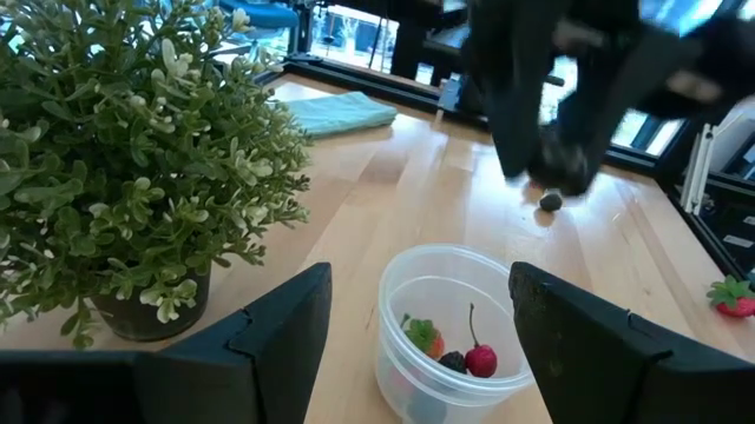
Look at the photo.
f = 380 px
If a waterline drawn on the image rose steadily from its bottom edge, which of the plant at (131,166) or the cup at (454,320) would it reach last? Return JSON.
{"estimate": "the plant"}
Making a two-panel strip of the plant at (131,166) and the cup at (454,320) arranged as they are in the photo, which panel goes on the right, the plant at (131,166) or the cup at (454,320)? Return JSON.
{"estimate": "the cup"}
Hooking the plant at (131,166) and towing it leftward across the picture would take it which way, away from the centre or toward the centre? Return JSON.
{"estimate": "away from the centre"}
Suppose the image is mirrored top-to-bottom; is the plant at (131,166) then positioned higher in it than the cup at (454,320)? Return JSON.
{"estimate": "no"}
